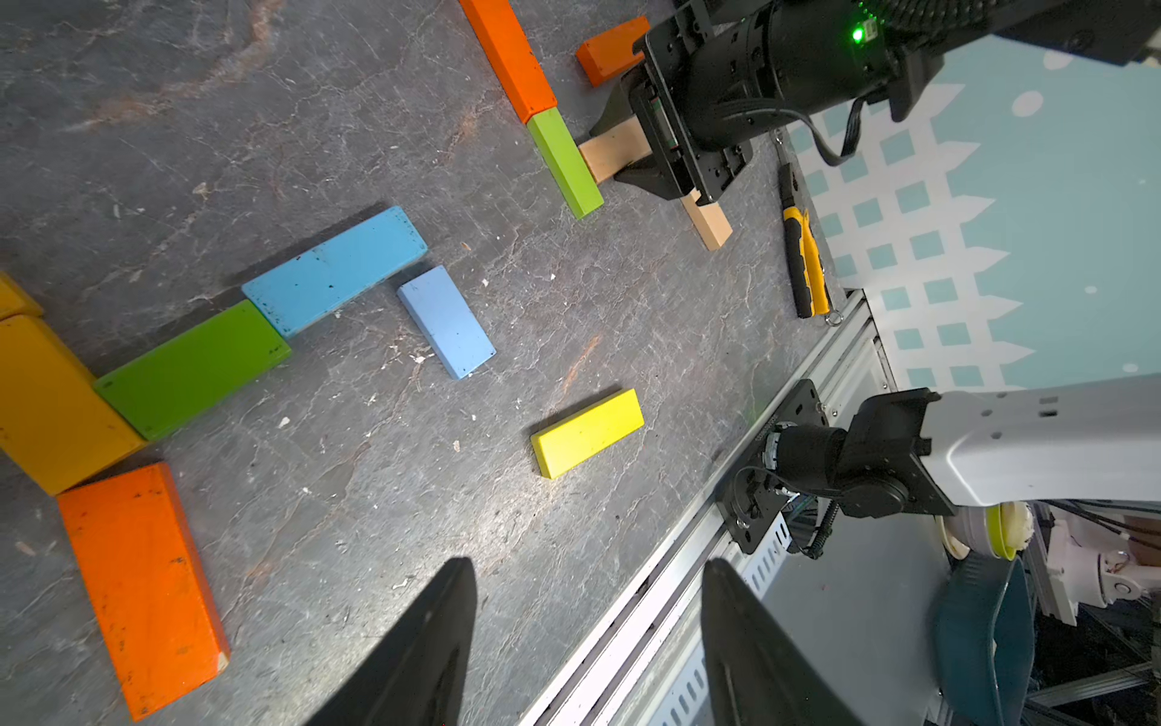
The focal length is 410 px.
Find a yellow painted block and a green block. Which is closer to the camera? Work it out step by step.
Yellow painted block: at (610, 419), depth: about 29.7 cm
Green block: at (195, 369), depth: about 17.8 cm
Compare the depths: 17.8 < 29.7
Closer: green block
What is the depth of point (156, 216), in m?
0.186
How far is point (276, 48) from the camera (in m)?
0.219
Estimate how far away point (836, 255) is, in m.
0.590
